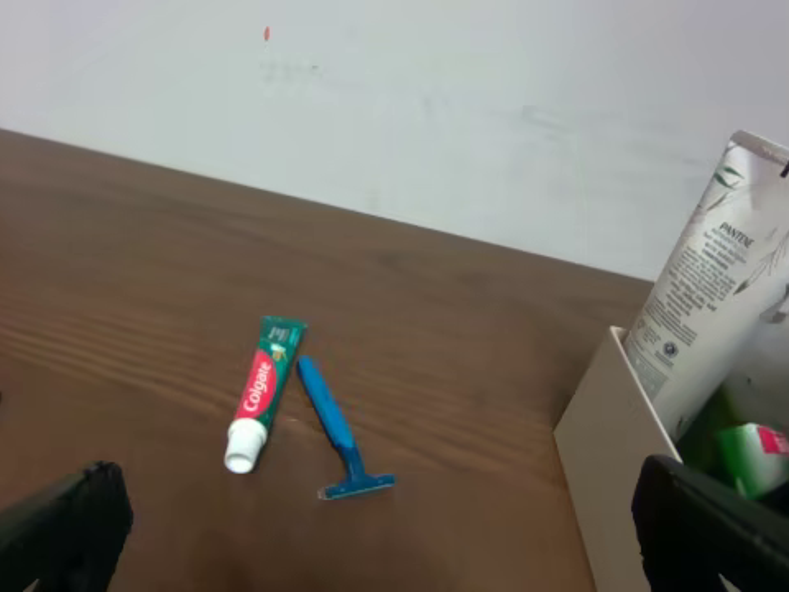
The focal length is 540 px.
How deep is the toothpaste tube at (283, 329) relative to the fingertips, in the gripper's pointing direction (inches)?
The toothpaste tube at (283, 329) is 10.5 inches ahead.

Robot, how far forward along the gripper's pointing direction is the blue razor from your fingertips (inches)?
About 5.8 inches along the axis.

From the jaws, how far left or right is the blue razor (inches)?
From here, 0.2 inches to the left.

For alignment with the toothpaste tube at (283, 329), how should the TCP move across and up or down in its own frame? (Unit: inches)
It's 2.5 inches to the left and 4.7 inches down.

